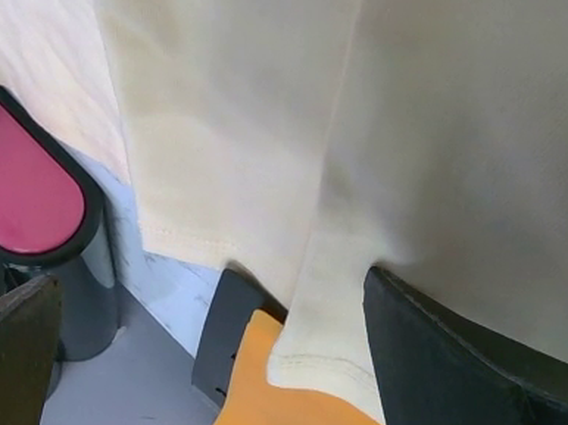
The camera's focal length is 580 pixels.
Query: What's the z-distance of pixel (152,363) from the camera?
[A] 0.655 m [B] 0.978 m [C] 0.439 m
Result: C
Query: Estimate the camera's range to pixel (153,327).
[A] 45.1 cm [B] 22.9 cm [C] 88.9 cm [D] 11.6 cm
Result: A
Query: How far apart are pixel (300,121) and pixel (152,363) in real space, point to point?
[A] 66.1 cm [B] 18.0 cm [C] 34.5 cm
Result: C
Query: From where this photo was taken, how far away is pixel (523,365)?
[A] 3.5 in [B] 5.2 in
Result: A
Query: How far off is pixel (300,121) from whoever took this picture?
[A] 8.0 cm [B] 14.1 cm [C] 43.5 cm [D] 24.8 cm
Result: B
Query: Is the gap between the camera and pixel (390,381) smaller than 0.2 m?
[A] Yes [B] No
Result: A
